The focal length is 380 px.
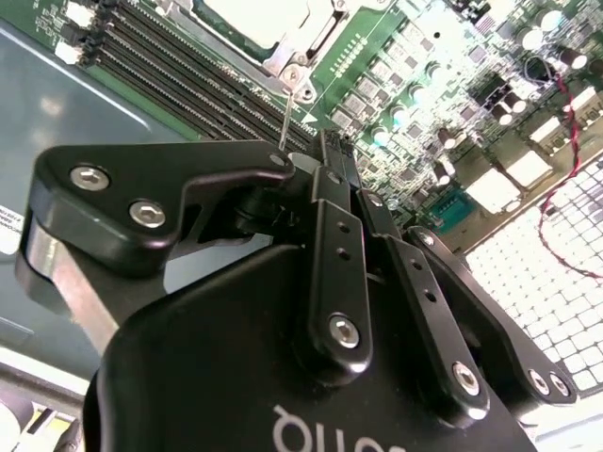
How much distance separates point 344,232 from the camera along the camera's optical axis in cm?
10.2

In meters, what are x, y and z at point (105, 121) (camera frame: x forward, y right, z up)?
(0.190, -0.100, 0.053)

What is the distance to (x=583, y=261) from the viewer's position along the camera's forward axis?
150 millimetres

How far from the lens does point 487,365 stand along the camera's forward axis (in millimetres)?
98

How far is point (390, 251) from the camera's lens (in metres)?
0.105

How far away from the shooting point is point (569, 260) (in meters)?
0.155

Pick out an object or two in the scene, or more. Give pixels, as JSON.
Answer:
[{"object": "thin wire lever", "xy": [286, 121]}]

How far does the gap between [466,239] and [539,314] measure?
6.5 cm

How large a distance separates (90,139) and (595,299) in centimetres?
22.4

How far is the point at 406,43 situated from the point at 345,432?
17.3 cm

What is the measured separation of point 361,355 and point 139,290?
4.4cm

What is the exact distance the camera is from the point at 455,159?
21.5cm

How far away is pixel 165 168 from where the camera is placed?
0.290 ft

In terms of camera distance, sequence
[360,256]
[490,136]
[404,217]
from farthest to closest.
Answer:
[404,217], [490,136], [360,256]

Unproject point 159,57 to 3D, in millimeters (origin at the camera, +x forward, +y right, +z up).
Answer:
(192, -73, 87)

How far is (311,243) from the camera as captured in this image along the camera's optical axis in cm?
9.3

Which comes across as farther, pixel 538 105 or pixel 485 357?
pixel 538 105

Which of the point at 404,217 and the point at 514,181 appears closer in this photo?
the point at 514,181
